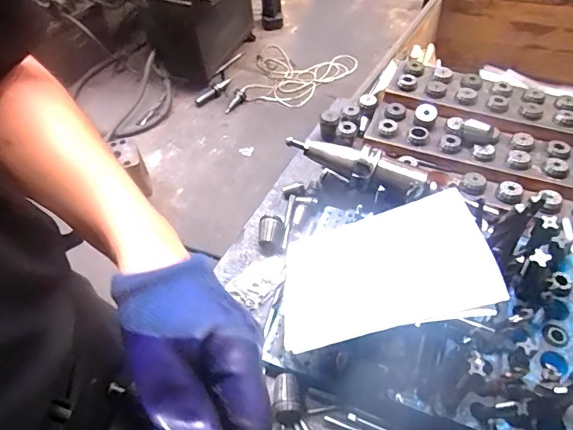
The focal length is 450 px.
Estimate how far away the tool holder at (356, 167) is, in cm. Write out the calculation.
Edges: (285, 140), (428, 184)
Physical span ≈ 20.2 cm
Span in the image = √((428 − 285)² + (184 − 140)²) = 150 px
Distance from the camera = focal length × physical span ÷ span in the image = 450 × 20.2 ÷ 150 = 60.6 cm
